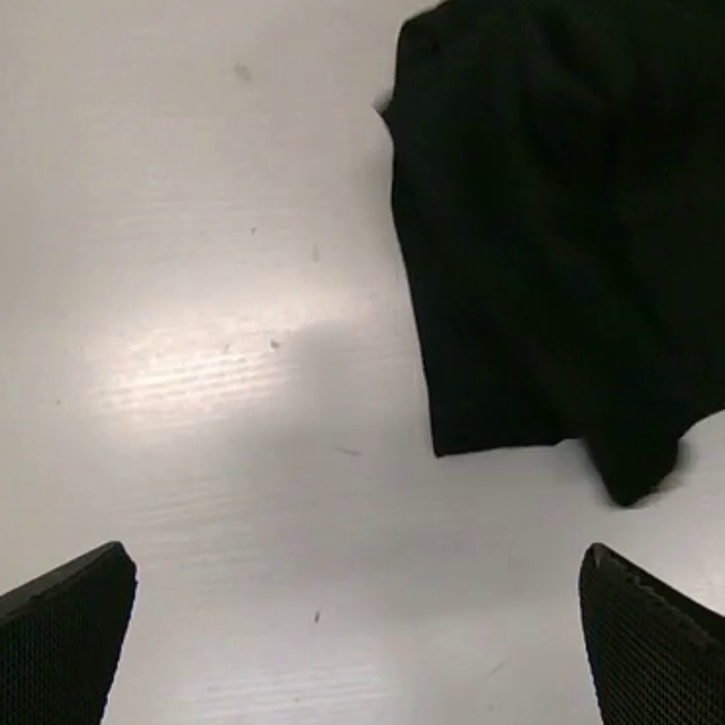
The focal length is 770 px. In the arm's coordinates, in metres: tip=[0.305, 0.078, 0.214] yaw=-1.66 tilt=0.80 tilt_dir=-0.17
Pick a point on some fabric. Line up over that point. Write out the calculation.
Fabric: at (659, 202)
Where the gripper would land: (336, 466)
Error right in the picture: about 0.125 m
Error up in the picture: about 0.109 m
Picture right, in the arm's axes = (cos(yaw), sin(yaw)) = (cos(-1.66), sin(-1.66)) = (-0.089, -0.996)
Picture up, in the arm's axes = (-sin(yaw), cos(yaw)) = (0.996, -0.089)
Move = error right * picture right + error up * picture up = 0.125 * (-0.089, -0.996) + 0.109 * (0.996, -0.089) = (0.097, -0.134) m
Target = tip + move = (0.305, 0.078) + (0.097, -0.134) = (0.402, -0.056) m
Length of the move = sqrt(0.097^2 + (-0.134)^2) = 0.165 m
Lined up already (within 0.02 m)? 0.165 >= 0.02, so no
